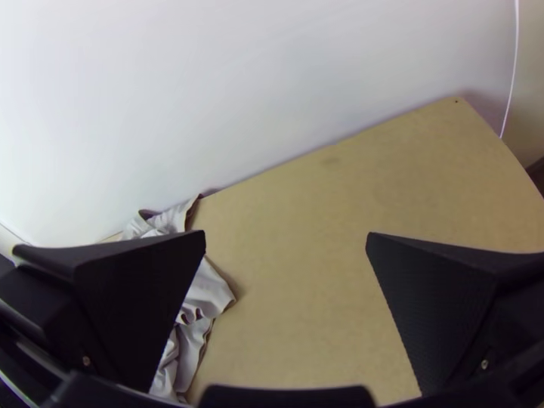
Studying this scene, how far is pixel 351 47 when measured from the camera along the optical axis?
35.7 centimetres

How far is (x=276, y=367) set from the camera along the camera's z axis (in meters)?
0.33

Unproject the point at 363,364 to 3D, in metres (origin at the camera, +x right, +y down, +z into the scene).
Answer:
(0.113, 0.215, 0.278)

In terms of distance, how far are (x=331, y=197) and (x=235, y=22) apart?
0.32 m

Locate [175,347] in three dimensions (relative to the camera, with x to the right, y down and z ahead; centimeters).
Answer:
(-17.8, 26.8, 40.4)

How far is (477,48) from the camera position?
0.34 metres

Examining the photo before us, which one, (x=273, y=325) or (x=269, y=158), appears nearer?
(x=273, y=325)

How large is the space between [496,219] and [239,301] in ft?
1.38

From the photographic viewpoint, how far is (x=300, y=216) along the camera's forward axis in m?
0.44

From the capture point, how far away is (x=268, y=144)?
515mm

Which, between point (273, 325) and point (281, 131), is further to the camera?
point (281, 131)

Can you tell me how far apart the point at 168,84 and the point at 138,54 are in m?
0.08

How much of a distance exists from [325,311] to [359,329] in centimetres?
5.6

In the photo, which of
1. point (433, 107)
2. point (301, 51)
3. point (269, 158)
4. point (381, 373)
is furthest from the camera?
point (269, 158)

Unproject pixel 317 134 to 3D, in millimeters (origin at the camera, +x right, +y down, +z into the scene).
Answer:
(92, -139, 507)

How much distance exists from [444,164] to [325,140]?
0.823 feet

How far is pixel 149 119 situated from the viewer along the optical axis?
0.43 meters

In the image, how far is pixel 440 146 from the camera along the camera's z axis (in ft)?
1.21

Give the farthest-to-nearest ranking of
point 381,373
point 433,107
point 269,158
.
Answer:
point 269,158
point 433,107
point 381,373

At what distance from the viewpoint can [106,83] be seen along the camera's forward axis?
351 millimetres

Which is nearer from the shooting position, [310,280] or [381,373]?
[381,373]

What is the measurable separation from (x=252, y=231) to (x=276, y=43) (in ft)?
1.07

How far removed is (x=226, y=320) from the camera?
1.316 ft
